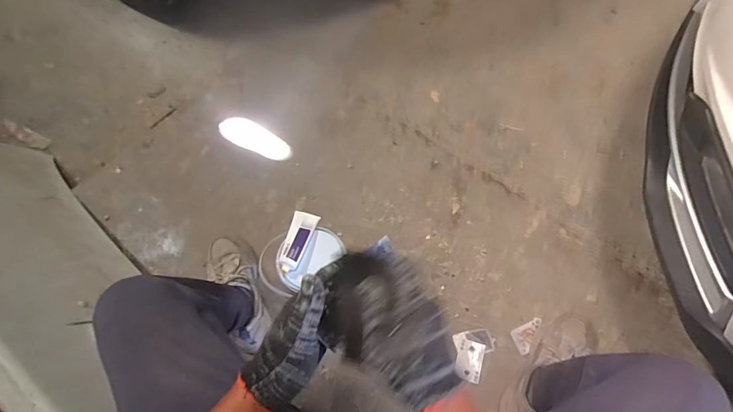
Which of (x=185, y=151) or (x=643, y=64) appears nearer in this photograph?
(x=185, y=151)

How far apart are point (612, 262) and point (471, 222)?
344 millimetres

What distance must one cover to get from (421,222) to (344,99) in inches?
17.00

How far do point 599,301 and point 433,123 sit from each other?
600mm

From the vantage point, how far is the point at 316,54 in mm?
1258

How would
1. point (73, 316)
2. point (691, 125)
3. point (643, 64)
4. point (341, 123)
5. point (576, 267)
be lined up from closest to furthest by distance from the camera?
point (73, 316), point (691, 125), point (576, 267), point (341, 123), point (643, 64)

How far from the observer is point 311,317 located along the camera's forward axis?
349 millimetres

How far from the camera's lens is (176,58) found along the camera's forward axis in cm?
113.2

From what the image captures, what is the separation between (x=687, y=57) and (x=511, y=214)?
463 millimetres

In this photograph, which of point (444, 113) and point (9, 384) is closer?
point (9, 384)

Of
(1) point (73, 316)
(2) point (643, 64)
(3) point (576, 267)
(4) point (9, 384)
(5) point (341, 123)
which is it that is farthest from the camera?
(2) point (643, 64)

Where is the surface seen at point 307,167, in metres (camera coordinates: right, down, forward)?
(-0.150, -0.098, 1.055)

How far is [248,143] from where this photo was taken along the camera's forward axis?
1.071 m

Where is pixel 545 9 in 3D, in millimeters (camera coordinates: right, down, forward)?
(568, -623, 1312)

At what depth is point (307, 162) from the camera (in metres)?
1.063

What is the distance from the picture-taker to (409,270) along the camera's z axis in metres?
0.368

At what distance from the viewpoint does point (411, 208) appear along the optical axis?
103.7cm

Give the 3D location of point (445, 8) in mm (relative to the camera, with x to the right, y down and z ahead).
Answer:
(252, -626, 1313)

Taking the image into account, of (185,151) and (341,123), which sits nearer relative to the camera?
(185,151)

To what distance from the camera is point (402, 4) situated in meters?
1.315

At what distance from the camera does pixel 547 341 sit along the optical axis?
83.2cm

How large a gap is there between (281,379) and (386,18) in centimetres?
122.0

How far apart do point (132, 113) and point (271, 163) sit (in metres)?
0.368
